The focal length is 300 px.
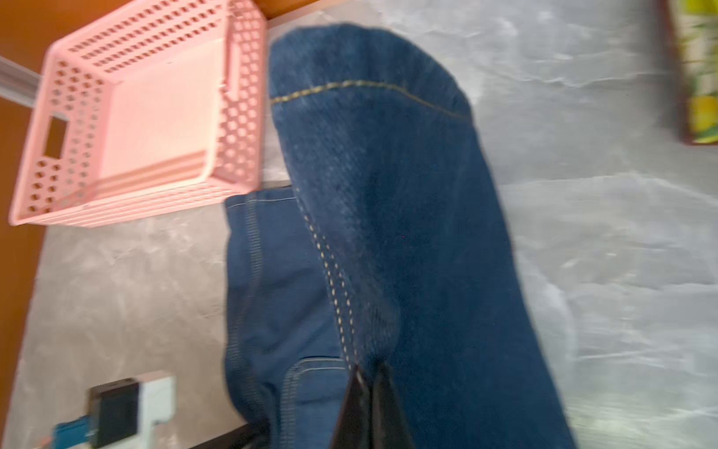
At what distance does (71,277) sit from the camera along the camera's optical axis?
1.546 feet

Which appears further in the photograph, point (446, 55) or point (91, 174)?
point (91, 174)

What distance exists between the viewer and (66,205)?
17.46 inches

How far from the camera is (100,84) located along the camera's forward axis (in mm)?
488

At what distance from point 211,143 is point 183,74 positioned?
244 millimetres

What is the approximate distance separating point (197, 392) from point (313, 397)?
151 millimetres

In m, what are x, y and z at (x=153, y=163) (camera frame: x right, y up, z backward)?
(-0.294, 0.084, -0.436)

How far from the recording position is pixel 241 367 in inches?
12.06

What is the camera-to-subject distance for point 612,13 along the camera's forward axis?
0.240 m

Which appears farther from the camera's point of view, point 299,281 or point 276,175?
point 276,175

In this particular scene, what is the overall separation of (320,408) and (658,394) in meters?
0.254

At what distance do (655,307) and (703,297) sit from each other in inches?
1.09

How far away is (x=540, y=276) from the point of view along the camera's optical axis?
235 mm

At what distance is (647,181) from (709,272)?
68 millimetres

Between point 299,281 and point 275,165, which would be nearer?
point 299,281

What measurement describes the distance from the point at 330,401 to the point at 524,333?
0.175 metres

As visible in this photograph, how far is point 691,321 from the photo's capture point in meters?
0.196

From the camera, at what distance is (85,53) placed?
449mm

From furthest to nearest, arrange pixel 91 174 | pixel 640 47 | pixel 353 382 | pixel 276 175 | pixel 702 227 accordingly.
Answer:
pixel 91 174 → pixel 276 175 → pixel 640 47 → pixel 702 227 → pixel 353 382

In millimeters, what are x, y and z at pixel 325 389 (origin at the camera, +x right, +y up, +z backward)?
(-30, -140, -280)

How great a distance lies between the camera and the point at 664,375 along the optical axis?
0.198 m

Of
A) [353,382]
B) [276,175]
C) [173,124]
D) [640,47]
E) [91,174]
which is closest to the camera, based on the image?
[353,382]

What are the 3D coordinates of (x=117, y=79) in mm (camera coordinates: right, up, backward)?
(-397, 225, -498)
